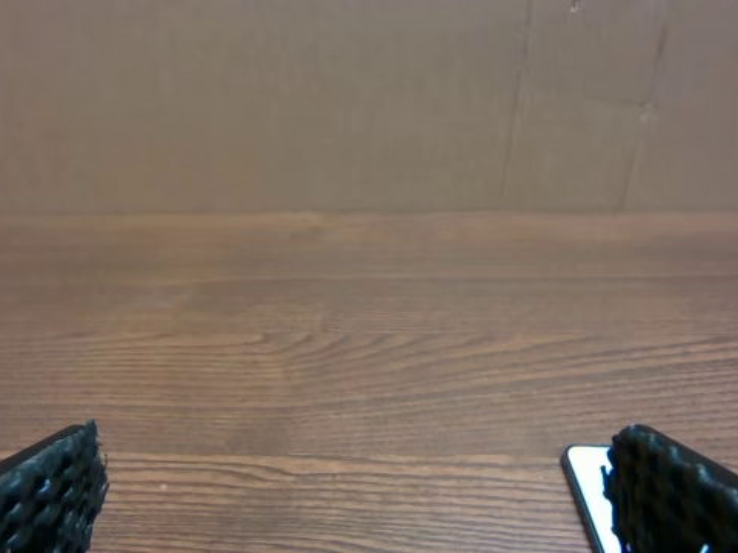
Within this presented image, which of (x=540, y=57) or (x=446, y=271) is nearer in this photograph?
(x=446, y=271)

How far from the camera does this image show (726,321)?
422mm

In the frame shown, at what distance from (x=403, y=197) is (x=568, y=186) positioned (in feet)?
0.645

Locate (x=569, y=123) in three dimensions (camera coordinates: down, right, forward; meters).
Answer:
(-0.173, 0.226, 0.575)

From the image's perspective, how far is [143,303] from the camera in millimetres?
436

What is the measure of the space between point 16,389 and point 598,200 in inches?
24.52

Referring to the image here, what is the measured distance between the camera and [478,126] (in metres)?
0.574

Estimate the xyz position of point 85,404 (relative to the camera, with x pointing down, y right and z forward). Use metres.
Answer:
(0.087, -0.193, 0.328)

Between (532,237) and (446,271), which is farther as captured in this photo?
(532,237)

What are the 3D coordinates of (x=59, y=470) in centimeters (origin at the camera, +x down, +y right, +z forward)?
(3.3, -5.2, 8.0)

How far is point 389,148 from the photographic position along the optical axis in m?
0.585

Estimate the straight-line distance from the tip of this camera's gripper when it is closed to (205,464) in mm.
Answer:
227

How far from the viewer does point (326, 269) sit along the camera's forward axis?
0.491m

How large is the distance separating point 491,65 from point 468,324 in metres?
0.301

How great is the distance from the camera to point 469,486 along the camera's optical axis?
11.09 inches

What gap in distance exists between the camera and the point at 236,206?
61.5cm

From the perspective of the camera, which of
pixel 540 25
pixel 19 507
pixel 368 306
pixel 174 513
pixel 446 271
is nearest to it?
pixel 19 507

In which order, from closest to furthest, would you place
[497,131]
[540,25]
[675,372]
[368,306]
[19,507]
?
[19,507], [675,372], [368,306], [540,25], [497,131]

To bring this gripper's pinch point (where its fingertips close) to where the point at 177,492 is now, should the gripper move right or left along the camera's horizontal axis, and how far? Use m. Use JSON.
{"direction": "left", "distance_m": 0.101}

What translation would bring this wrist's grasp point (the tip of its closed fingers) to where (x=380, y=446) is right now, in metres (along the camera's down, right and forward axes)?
(0.070, 0.013, 0.210)

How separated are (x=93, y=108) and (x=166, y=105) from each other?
8.8cm

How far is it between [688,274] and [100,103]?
0.646m

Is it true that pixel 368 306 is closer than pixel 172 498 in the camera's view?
No

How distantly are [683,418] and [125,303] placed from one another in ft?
1.441

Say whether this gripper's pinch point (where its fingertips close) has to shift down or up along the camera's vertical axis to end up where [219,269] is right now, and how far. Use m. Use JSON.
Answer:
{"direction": "up", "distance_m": 0.041}

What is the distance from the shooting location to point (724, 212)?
2.024 ft

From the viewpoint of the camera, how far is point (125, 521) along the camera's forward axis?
0.255 m
